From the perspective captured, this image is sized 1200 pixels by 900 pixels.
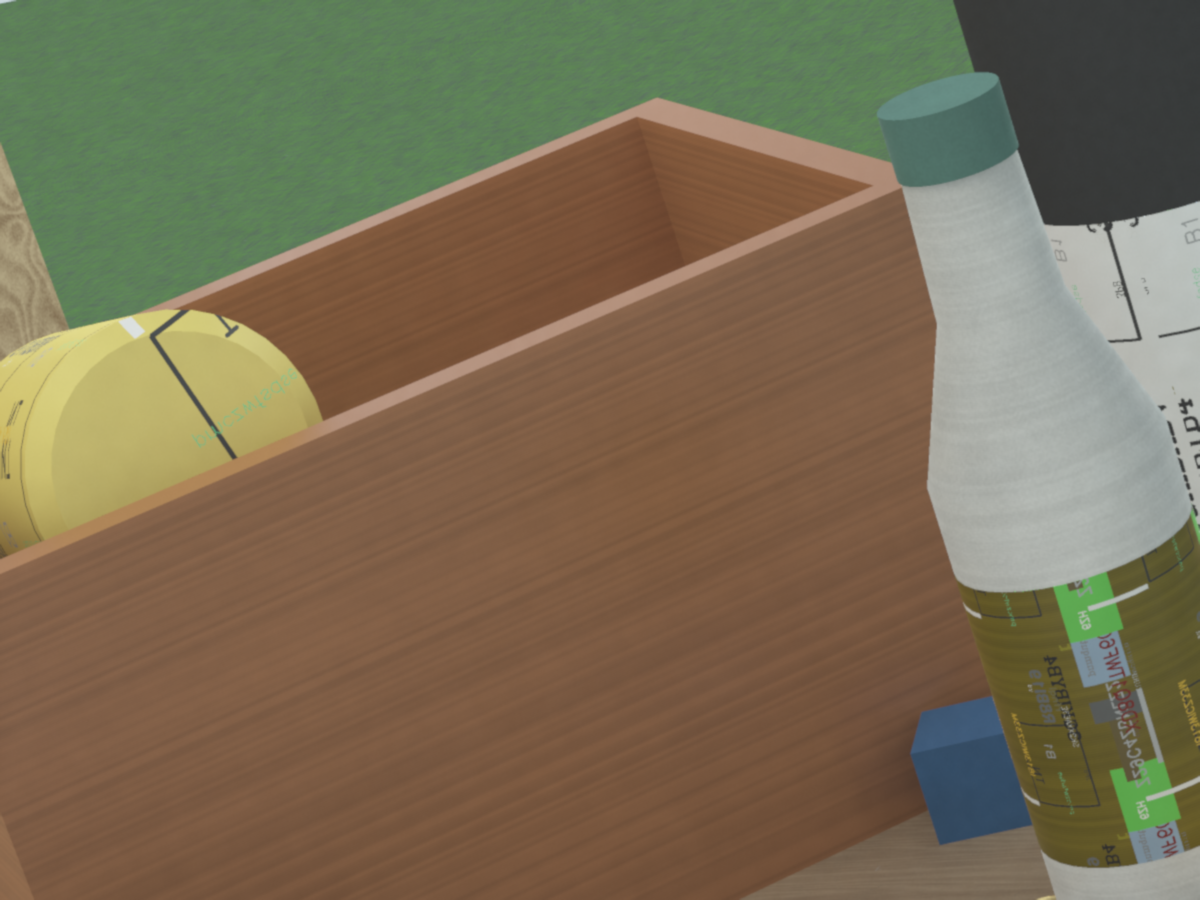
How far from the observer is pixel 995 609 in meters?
1.13

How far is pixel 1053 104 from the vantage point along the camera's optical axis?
4.051ft

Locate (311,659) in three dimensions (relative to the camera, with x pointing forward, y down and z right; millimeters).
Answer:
(1240, 55, -76)

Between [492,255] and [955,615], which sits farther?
[492,255]

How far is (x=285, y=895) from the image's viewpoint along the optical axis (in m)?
1.25

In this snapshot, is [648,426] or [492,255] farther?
[492,255]

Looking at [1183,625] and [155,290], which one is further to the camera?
[155,290]

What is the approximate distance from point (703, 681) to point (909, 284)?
12.2cm

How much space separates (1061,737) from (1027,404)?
0.08 m

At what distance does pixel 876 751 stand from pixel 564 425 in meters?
0.14

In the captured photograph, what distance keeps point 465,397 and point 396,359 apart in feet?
0.64

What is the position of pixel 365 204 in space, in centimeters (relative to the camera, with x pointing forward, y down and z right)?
(522.0, -27.3, -26.1)

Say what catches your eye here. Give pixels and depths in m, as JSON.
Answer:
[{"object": "bottle", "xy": [1055, 514], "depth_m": 1.112}]

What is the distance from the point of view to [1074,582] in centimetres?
111.7

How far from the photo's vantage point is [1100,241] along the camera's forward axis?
124.5cm

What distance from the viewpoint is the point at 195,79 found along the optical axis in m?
6.16

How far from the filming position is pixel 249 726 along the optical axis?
1.24 metres

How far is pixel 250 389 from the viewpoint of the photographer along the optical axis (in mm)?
1262
